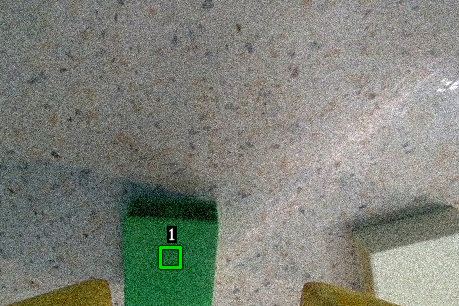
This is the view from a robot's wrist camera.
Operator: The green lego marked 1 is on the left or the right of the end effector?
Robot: Left.
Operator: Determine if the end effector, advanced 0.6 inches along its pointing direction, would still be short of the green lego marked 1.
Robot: Yes.
